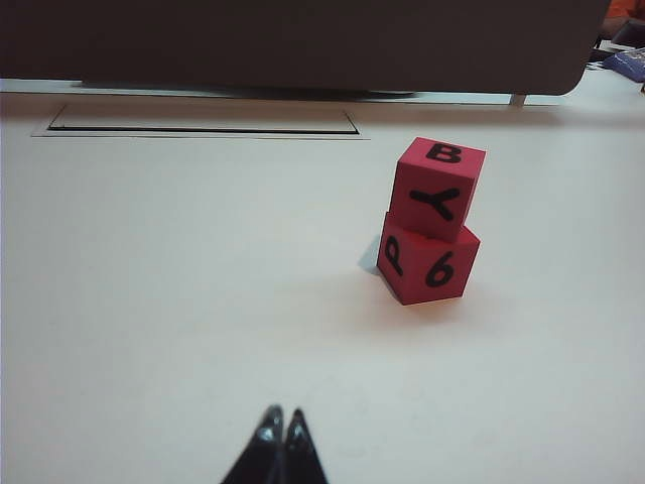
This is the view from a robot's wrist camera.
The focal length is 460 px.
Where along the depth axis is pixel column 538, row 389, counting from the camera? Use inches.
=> 10.9
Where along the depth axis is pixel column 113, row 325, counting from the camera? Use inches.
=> 11.4
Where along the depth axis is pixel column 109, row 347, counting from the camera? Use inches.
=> 10.8
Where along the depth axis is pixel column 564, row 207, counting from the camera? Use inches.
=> 19.0
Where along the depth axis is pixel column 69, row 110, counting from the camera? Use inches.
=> 23.0
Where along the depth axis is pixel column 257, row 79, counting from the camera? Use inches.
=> 25.9
